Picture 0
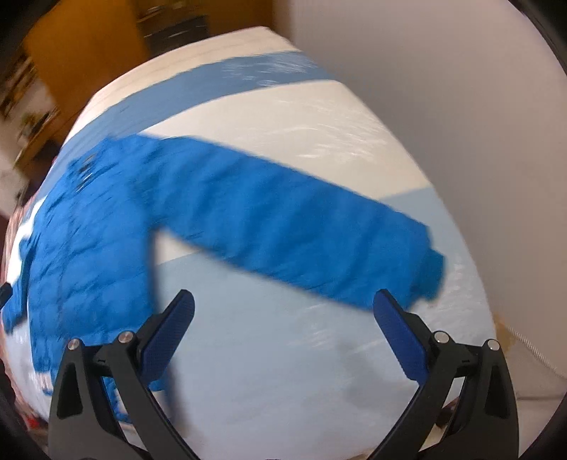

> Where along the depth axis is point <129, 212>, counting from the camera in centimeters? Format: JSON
{"estimate_cm": 26.5}
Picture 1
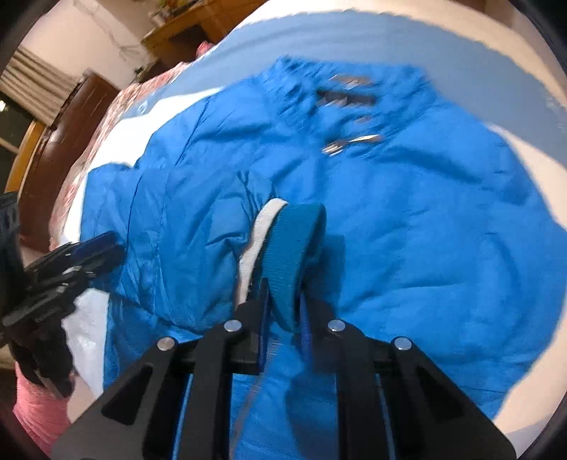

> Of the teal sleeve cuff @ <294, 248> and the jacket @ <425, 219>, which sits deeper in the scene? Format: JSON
{"estimate": "jacket"}
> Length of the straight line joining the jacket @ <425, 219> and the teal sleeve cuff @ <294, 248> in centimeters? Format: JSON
{"estimate_cm": 10.4}
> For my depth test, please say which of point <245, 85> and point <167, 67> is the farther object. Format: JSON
{"estimate": "point <167, 67>"}
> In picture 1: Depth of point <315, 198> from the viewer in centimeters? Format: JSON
{"estimate_cm": 15.8}
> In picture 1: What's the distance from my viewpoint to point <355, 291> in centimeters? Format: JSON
{"estimate_cm": 13.1}
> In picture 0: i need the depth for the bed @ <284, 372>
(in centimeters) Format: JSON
{"estimate_cm": 19.4}
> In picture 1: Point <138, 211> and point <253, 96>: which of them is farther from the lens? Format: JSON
{"estimate": "point <253, 96>"}
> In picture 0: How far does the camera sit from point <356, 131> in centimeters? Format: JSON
{"estimate_cm": 32.6}
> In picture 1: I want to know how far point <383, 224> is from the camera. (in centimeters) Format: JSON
{"estimate_cm": 14.1}
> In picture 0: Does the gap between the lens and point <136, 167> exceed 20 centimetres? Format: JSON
{"estimate": true}
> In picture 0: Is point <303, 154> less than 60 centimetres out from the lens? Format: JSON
{"estimate": true}
